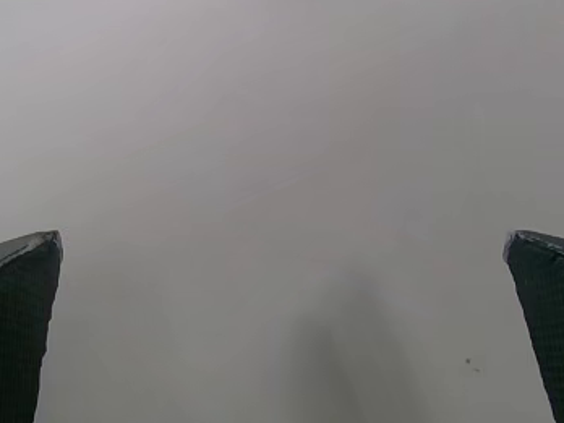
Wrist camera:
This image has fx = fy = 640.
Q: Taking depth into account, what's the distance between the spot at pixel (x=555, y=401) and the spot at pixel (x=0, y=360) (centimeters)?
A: 7.4 cm
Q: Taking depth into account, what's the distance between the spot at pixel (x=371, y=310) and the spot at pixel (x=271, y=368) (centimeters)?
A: 2.6 cm
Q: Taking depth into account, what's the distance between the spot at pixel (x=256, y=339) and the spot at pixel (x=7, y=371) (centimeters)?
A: 6.9 cm
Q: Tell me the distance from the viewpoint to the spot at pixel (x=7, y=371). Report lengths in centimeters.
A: 7.5 cm
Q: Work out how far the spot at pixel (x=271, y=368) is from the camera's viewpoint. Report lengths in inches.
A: 5.3 in
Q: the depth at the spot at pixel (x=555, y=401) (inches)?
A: 3.6 in
